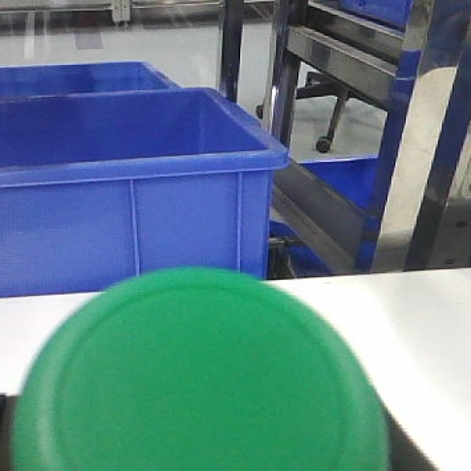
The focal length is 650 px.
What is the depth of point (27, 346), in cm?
54.6
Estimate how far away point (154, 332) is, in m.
0.086
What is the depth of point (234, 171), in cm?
59.2
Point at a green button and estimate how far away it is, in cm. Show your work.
Pixel: (199, 439)
Edges: (13, 442), (385, 442)
Apparent size = 385 - 13 = 372 px
Real size ≈ 4.5 cm
Distance from the camera = focal length × real size / apparent size = 650 × 4.5 / 372 = 7.9 cm
